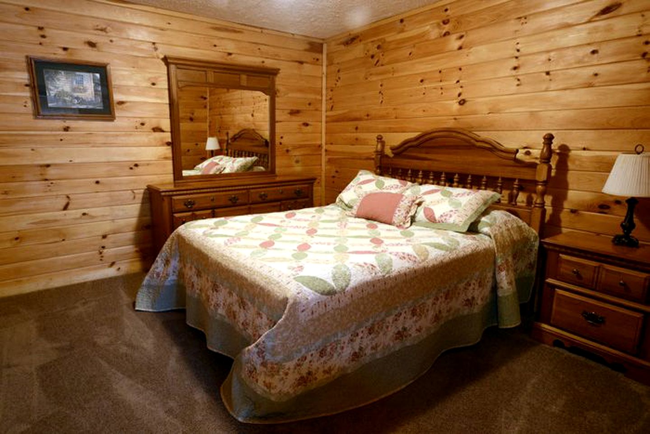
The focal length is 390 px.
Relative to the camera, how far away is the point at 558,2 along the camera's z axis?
2.41 m

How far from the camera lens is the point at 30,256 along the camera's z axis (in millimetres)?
2990

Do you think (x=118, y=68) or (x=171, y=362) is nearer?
(x=171, y=362)

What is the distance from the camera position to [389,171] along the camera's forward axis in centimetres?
353

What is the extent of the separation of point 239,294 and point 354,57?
2945 mm

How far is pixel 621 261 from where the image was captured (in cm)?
195

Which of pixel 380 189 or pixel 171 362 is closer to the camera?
pixel 171 362

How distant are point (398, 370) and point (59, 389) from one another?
1610mm

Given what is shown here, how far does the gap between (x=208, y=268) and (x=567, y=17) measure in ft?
8.41

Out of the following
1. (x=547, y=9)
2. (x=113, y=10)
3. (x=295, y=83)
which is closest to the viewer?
(x=547, y=9)

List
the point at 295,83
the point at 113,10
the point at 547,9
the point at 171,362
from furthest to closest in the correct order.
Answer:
1. the point at 295,83
2. the point at 113,10
3. the point at 547,9
4. the point at 171,362

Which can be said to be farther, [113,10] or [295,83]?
[295,83]

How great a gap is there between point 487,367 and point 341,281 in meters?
1.04

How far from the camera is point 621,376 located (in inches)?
78.5

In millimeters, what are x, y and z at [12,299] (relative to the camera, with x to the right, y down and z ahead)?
(-2283, 602, 2877)

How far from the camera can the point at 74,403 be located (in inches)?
69.6

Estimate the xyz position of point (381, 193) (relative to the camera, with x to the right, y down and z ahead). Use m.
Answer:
(0.40, -0.17, 2.81)

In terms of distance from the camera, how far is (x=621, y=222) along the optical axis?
2287mm

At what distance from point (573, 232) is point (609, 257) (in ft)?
1.56

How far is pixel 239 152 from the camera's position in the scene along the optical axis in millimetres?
3836

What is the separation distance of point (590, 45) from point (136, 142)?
329cm

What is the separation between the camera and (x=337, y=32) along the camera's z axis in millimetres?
3984

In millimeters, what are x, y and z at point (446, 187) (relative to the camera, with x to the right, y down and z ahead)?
(842, -203, 2740)
